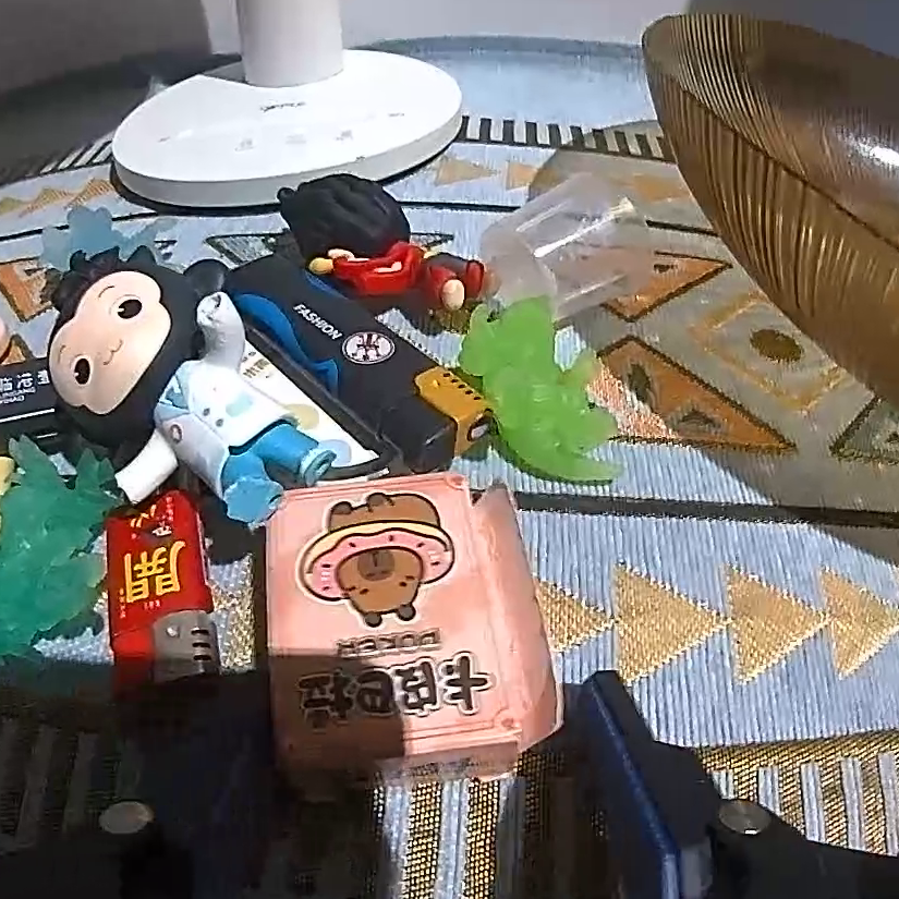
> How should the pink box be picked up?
Grip it gently by its sides so the thin card doesn't get crushed.
> What's the pink card box located at x=405, y=626's width?
4.8 cm
> Distance, the pink card box located at x=405, y=626 to the red lighter located at x=157, y=586?
5.3 cm
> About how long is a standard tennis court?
A standard tennis court is about 23.8 metres long.
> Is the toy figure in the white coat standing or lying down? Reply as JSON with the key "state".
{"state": "lying down"}
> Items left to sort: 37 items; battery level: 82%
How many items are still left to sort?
There are 37 items left to sort.
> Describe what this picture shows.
A gripper reaches toward a jumble of small items, including toy figures, a pink box and green plastic-looking pieces, on a patterned tablecloth near a round white base.
